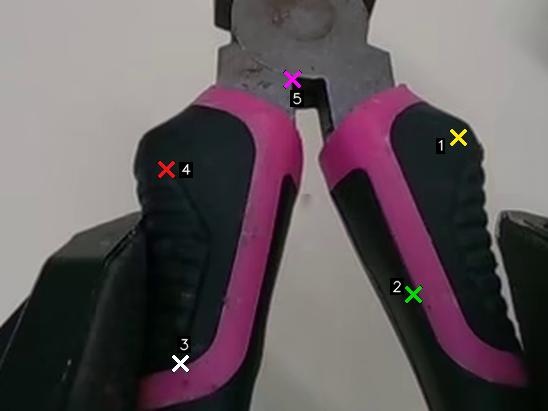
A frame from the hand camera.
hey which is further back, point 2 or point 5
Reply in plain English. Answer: Between point 2 and point 5, the more distant from the lens is point 5.
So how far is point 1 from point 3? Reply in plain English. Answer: In the real scene, point 1 and point 3 are separated by 47 mm, point to point.
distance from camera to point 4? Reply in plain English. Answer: Point 4 lies at roughly 91 mm from the camera.
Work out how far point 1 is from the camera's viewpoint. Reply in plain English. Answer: Seen from the camera, point 1 lies at a depth of 94 mm.
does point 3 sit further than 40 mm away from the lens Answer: yes
